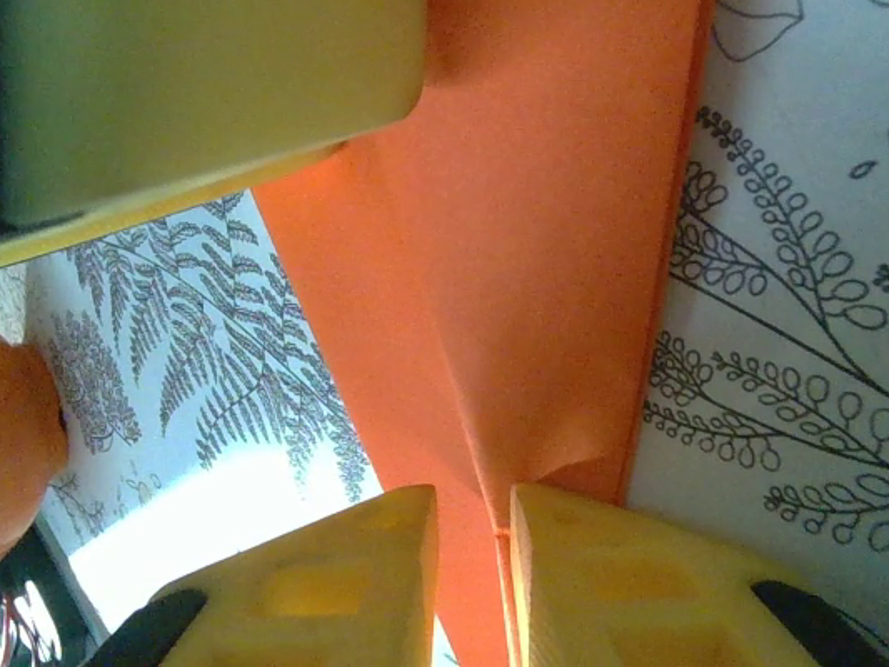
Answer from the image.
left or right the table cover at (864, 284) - Right
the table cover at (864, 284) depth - 6.0 cm
